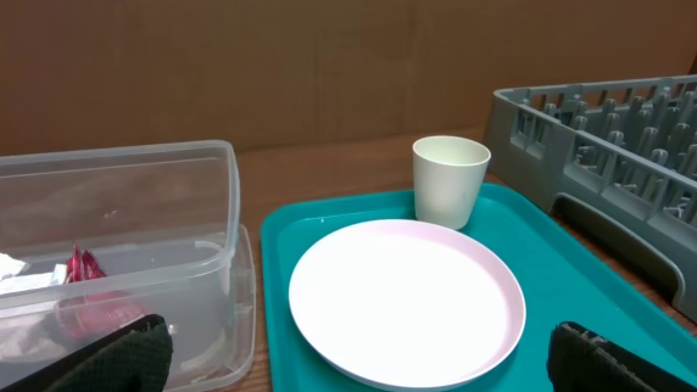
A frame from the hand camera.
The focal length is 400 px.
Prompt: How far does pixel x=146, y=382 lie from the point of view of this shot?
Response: 8.6cm

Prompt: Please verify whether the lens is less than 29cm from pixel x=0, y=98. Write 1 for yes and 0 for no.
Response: 0

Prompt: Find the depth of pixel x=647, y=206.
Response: 35.9cm

